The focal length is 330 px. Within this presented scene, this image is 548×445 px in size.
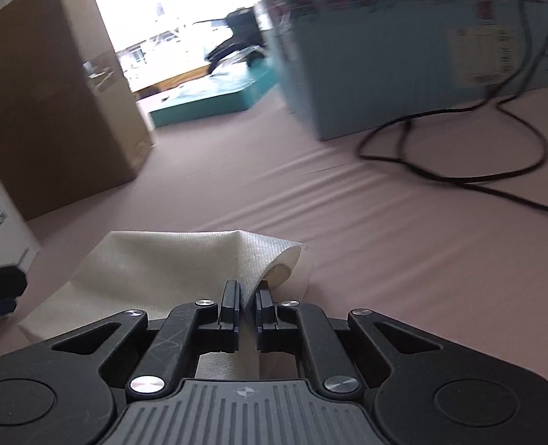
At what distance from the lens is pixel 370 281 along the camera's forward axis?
0.592ft

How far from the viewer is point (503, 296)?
14.2 cm

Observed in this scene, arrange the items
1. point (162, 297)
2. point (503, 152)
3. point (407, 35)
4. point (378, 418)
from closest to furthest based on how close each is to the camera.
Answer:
point (378, 418), point (162, 297), point (503, 152), point (407, 35)

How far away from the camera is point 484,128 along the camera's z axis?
286 mm

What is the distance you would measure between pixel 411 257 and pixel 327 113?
19.7 centimetres

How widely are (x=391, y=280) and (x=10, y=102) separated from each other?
1.479 ft

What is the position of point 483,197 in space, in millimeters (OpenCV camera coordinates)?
(155, -17, 208)

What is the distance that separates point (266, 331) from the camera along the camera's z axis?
0.310 feet

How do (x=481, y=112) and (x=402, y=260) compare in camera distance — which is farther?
(x=481, y=112)

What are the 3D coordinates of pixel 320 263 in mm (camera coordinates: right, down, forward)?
(29, 25, 202)

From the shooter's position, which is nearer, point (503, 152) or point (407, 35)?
point (503, 152)

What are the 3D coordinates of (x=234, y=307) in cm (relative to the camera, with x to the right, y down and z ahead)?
(-1.2, 2.7, 10.3)

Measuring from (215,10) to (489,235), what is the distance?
11.617 feet

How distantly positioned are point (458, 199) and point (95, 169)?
401 mm

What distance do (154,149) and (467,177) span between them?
42.4cm

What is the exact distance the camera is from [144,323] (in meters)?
0.085

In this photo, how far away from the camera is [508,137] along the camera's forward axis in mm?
261

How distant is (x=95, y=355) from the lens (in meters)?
0.061

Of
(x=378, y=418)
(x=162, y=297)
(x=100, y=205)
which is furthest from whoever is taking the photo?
(x=100, y=205)

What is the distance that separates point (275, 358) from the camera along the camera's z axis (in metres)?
0.138

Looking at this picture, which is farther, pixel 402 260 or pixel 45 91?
pixel 45 91

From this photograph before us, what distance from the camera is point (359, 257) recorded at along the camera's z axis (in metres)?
0.198

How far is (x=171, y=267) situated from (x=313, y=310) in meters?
0.108
